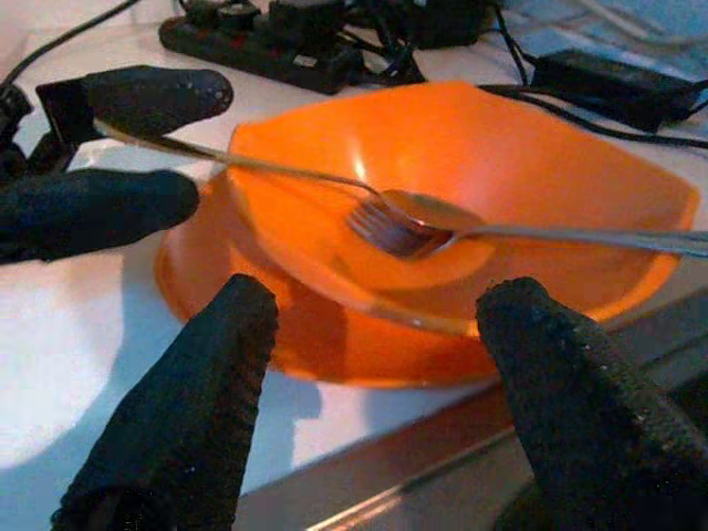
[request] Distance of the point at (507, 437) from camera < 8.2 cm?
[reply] no
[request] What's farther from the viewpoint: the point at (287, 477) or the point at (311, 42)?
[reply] point at (311, 42)
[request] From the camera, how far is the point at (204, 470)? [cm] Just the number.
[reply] 6.3
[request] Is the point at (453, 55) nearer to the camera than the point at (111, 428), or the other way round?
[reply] point at (111, 428)
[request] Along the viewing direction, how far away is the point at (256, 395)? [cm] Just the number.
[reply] 8.4
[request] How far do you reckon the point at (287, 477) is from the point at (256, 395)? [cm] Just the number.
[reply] 9.2
